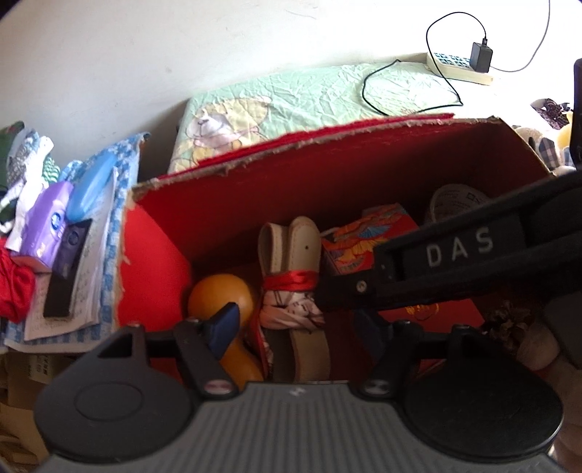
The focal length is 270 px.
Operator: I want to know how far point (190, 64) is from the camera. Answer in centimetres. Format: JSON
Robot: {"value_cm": 43.2}
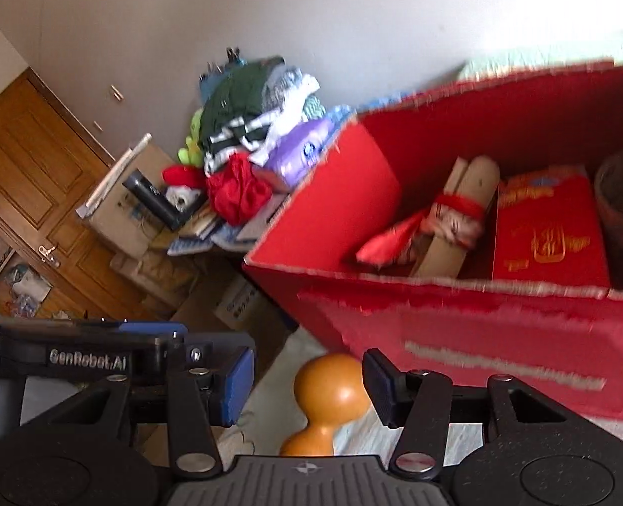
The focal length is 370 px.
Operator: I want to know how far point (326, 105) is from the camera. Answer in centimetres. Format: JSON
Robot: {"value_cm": 94.8}
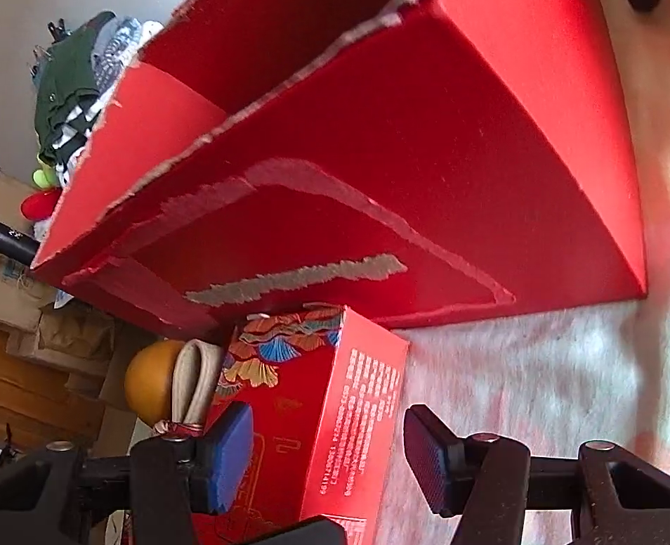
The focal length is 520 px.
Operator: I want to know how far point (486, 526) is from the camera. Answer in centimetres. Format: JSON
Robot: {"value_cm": 6.4}
